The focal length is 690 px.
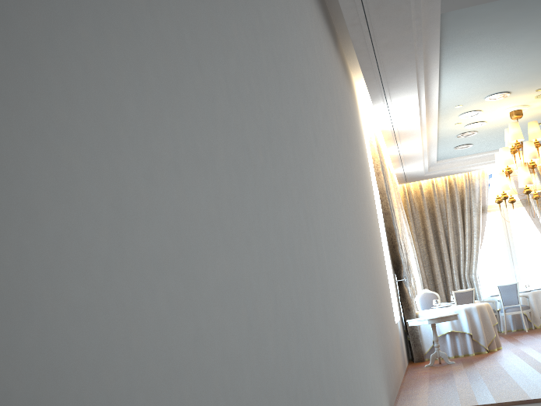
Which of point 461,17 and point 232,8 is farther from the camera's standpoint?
point 461,17

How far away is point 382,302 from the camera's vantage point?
8504 millimetres

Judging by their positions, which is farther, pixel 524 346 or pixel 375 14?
pixel 524 346

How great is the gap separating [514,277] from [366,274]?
12.0 m

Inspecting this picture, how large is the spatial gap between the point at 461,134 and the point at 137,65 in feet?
44.4

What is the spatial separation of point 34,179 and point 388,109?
1021 cm

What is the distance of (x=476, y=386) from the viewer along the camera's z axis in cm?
801

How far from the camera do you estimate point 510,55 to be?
32.7 ft

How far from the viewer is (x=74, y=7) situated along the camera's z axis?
57.9 inches

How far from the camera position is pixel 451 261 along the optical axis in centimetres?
1766

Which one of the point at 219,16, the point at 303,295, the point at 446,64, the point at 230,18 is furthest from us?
the point at 446,64

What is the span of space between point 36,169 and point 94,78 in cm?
37

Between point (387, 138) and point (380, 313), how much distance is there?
18.2ft

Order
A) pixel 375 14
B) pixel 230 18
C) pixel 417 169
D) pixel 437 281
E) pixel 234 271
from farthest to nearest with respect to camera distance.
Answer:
pixel 437 281
pixel 417 169
pixel 375 14
pixel 230 18
pixel 234 271

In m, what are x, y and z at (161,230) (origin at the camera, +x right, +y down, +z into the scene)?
(-0.27, 0.07, 1.72)

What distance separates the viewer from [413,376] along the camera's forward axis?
9902 mm

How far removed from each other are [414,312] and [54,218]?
37.3 ft

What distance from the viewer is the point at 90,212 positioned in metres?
1.37

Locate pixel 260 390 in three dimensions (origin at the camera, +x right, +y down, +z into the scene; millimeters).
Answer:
(-35, 643, 2347)

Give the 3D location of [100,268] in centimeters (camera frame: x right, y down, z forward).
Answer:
(-34, 13, 136)

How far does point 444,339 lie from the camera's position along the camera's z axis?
11840 millimetres

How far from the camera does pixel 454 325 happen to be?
38.4 ft

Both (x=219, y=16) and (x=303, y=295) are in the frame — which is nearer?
(x=219, y=16)
